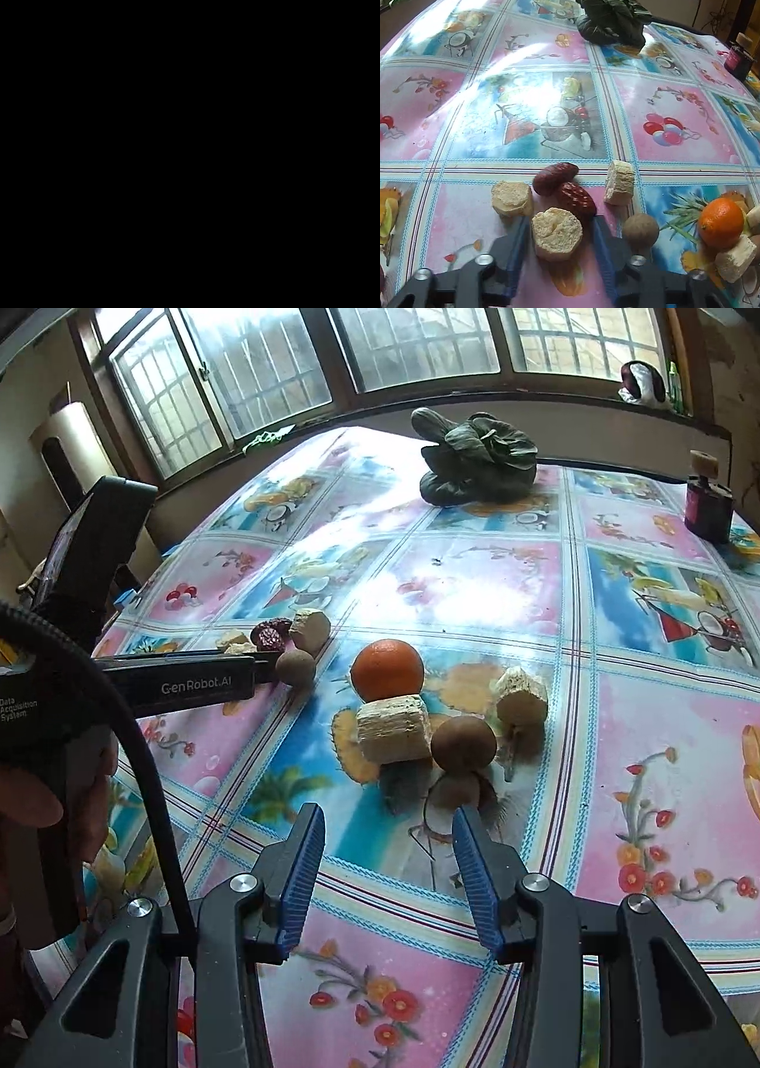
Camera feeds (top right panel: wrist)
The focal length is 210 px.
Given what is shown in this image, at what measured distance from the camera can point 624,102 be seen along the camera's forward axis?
0.200m

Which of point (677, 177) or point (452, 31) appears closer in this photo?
point (677, 177)

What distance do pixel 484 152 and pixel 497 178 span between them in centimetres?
2.8

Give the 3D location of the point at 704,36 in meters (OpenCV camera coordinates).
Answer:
(0.375, -0.335, 0.432)

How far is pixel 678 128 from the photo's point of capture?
18.6cm

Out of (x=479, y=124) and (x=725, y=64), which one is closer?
(x=479, y=124)

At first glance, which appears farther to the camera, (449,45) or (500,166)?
(449,45)

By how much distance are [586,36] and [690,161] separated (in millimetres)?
236

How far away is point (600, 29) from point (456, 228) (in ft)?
1.059

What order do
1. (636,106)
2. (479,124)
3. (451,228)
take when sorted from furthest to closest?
(636,106) > (479,124) > (451,228)

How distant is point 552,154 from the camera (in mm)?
157

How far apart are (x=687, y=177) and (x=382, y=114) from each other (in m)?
0.310

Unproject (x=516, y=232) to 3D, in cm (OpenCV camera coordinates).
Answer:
(-2.7, 3.9, 9.7)

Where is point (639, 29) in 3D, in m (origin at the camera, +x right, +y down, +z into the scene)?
(0.120, -0.215, 0.301)

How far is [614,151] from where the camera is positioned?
16.2 cm

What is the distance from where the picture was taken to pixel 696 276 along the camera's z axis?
6.0 cm

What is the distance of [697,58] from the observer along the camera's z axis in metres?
0.320

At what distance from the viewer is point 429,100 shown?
0.188 metres

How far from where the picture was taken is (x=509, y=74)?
0.731 ft

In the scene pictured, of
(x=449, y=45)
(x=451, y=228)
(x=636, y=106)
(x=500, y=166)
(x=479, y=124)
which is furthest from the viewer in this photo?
(x=449, y=45)

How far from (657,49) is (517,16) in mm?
238

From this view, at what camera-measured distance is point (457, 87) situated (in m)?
0.207

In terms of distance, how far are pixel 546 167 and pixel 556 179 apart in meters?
0.012
